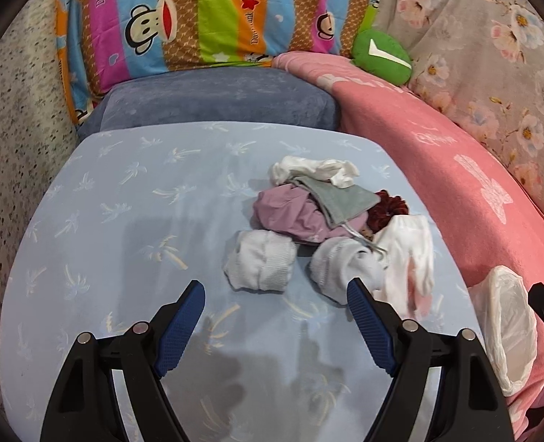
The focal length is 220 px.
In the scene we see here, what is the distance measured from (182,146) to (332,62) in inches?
33.70

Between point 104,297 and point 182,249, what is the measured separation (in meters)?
0.100

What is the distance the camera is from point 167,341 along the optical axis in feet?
0.223

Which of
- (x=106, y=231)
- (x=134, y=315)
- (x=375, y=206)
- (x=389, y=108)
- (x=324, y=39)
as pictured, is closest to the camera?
(x=134, y=315)

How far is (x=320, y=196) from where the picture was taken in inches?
8.70

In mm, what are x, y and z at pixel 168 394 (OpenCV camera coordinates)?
(-86, 141, 126)

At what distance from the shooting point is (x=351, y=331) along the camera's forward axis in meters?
0.182

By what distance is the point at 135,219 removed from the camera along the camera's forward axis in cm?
22.6

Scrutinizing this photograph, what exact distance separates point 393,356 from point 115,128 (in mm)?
560

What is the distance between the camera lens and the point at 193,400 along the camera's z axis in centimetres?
12.7

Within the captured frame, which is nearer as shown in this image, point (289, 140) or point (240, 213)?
point (240, 213)

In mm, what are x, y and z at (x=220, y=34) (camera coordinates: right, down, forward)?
(-188, -667, 576)

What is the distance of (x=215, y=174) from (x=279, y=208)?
129 mm

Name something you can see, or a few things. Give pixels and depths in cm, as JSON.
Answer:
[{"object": "table", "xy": [101, 246], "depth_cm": 19.7}]

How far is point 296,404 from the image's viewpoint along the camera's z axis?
0.447 feet

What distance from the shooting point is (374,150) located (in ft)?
1.334

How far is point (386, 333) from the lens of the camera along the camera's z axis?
2.70 inches

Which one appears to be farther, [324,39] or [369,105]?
[324,39]
